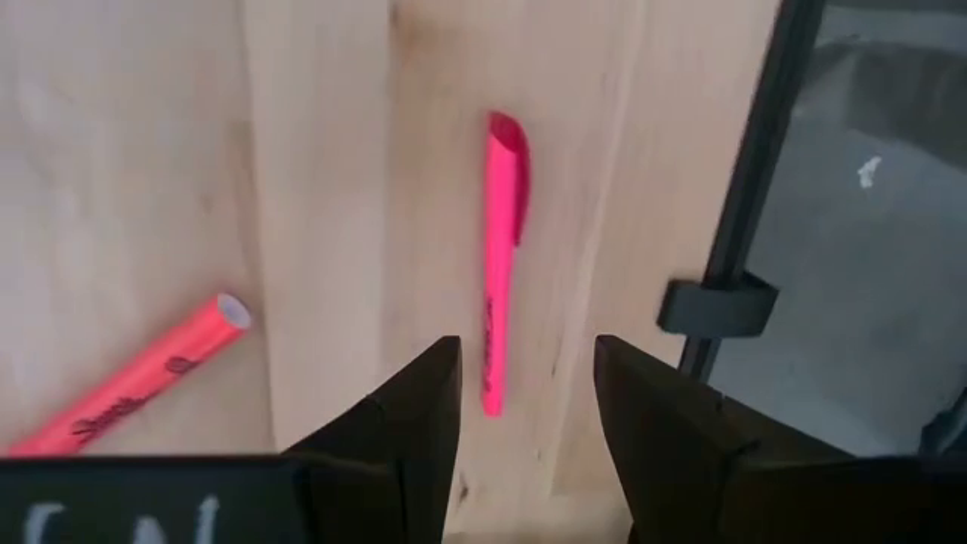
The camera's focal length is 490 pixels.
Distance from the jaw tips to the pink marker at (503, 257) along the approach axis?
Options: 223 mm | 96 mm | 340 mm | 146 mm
96 mm
